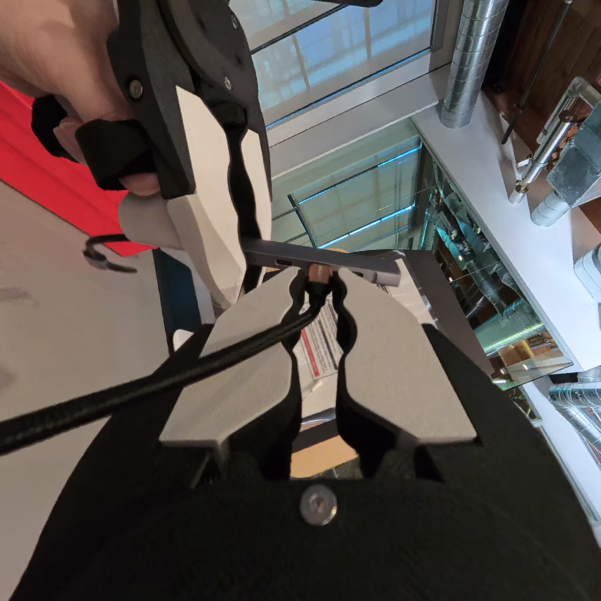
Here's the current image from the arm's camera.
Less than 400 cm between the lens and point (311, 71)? Yep
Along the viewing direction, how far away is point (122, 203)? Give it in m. Point (122, 203) sits about 0.150 m away.
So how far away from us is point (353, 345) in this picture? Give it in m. Maybe 0.087 m.
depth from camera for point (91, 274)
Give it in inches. Depth: 17.2 in.
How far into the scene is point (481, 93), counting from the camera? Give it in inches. Point (481, 93) sits about 120.9 in away.
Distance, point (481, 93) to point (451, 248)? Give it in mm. Roughly 2071 mm.
